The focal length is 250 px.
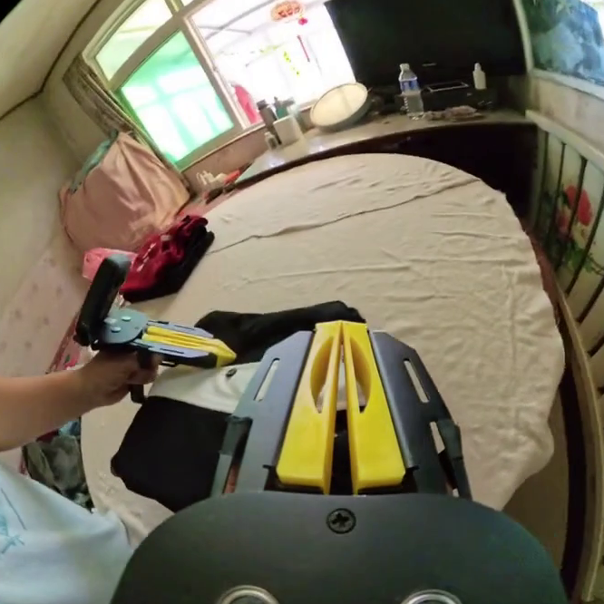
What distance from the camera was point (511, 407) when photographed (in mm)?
192

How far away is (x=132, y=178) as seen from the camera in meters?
1.520

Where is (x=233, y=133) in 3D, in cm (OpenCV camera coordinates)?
(-51.1, -118.1, 156.7)

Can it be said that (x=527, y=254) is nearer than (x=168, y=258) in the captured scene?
Yes

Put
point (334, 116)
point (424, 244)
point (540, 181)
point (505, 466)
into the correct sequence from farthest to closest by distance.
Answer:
point (334, 116)
point (540, 181)
point (424, 244)
point (505, 466)

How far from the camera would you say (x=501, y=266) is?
30.2 centimetres

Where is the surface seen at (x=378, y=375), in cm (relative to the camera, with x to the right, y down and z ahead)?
(2.7, 2.6, 8.4)

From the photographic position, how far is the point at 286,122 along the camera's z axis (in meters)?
1.167

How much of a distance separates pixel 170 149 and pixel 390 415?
2370 millimetres

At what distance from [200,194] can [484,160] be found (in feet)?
5.927

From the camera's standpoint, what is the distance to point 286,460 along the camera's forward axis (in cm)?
6.0

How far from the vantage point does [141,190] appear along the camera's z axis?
157.2cm

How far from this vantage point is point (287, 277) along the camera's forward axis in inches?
19.46

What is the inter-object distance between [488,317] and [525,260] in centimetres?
13.3

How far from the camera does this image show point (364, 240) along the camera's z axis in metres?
0.467

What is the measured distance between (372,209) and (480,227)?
0.767ft

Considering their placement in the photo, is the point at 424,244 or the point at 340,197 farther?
the point at 340,197

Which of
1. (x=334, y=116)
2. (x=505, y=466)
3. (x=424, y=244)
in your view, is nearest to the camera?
(x=505, y=466)

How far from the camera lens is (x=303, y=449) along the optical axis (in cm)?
6.2

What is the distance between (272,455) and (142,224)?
2.027 meters

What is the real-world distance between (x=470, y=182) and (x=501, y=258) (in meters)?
0.264

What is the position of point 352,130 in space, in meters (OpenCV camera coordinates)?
(0.195, -0.759, 0.965)
